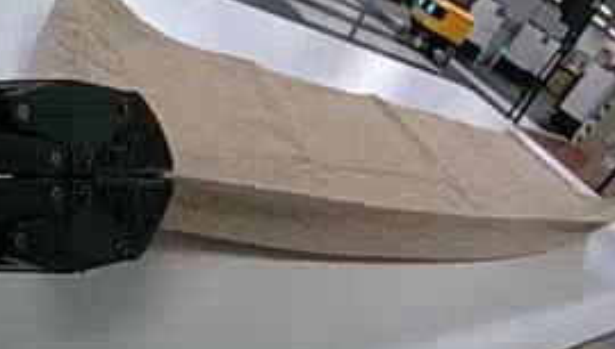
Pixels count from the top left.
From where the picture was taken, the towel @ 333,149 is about 0.465 metres away.
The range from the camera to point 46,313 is 0.224 metres.
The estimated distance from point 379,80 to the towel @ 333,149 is 0.351 metres.
